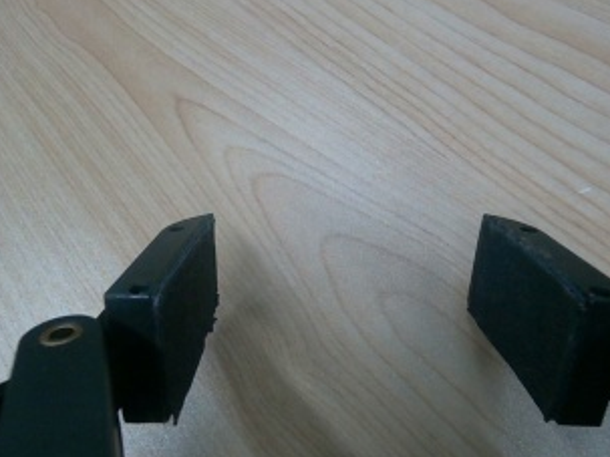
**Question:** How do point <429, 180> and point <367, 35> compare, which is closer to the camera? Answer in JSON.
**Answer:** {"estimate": "point <429, 180>"}

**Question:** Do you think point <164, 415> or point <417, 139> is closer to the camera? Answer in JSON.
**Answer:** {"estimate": "point <164, 415>"}

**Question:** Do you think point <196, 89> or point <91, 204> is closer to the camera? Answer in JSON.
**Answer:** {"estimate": "point <91, 204>"}

